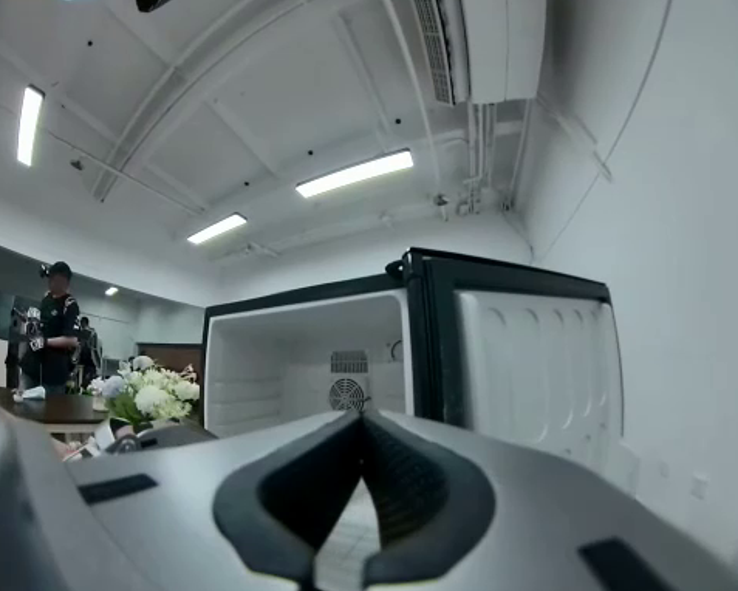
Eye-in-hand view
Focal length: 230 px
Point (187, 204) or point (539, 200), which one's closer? Point (539, 200).
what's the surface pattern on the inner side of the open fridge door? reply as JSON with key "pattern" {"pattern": "row of raised vertical ribs"}
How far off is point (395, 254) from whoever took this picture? About 331 centimeters.
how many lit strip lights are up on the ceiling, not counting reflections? three lights
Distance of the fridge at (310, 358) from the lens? About 52 centimeters.
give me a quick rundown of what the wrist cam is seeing The gripper's dark jaws fill the bottom of the view, facing an open, empty-looking fridge with a white interior and dark outer edges. On the left there's a bunch of flowers near a dark table, with a person in dark clothes and a cap standing behind it. The room has white walls and a pale ceiling with bright strip lights.
